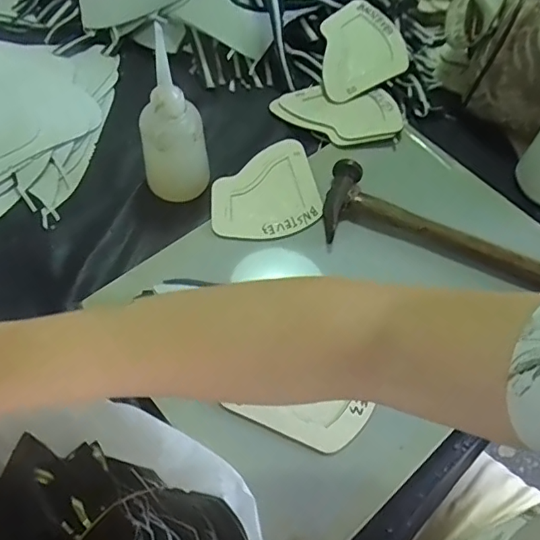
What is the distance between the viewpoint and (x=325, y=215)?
505 mm

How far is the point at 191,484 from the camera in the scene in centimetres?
31.7

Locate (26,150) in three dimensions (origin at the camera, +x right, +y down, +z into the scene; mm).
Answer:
(-255, -125, 533)

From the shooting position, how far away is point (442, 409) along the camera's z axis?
0.859 feet

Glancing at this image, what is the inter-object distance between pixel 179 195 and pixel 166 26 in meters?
0.249

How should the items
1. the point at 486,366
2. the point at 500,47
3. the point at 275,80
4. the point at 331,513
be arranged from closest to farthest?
1. the point at 486,366
2. the point at 331,513
3. the point at 500,47
4. the point at 275,80

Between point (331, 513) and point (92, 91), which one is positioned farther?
point (92, 91)

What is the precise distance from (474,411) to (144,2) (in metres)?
0.594

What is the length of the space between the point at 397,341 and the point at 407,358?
0.033 ft

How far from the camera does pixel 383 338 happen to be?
0.258 metres

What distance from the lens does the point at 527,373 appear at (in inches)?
8.69

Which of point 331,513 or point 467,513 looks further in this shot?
point 467,513

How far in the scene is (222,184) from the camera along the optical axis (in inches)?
20.54

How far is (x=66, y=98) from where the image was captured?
1.874ft

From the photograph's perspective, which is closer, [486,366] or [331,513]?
[486,366]

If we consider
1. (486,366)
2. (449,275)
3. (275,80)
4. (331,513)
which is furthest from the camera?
(275,80)

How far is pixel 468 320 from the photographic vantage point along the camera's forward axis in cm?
24.5

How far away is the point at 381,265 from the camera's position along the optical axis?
0.490 metres

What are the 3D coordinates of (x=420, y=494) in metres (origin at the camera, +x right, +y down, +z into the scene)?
(0.119, 0.178, 0.405)

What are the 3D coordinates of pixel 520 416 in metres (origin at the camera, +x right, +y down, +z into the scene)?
(0.112, 0.066, 0.228)

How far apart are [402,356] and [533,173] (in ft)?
1.966

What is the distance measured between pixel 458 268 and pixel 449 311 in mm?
266

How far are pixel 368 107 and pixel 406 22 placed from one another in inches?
7.75
